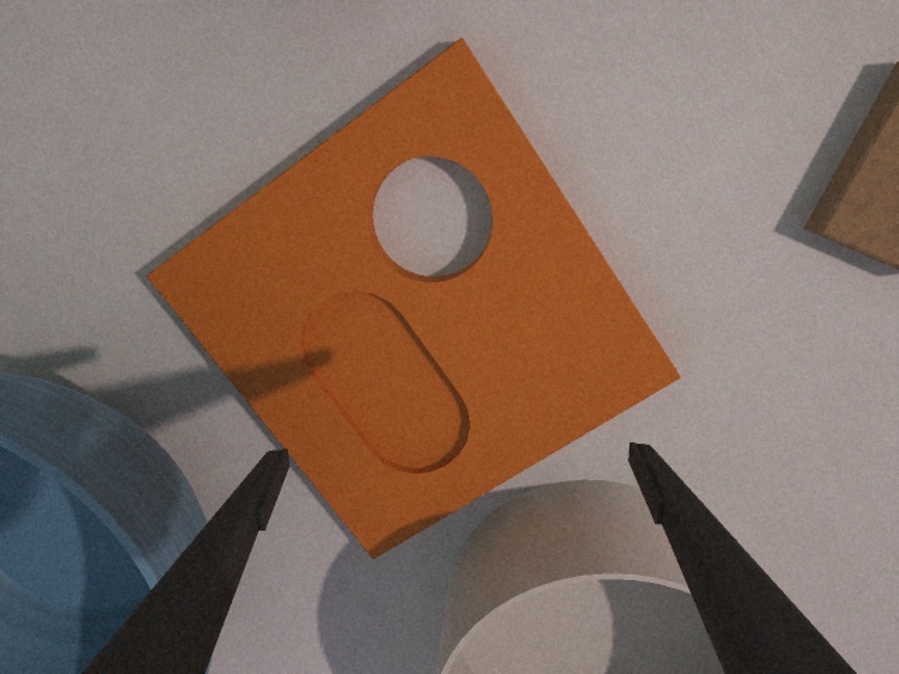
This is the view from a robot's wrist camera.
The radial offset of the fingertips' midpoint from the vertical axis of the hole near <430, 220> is 0.036 meters.
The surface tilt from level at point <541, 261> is 0 degrees.
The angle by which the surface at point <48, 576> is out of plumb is 90 degrees.
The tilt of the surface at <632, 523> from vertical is 1 degree.
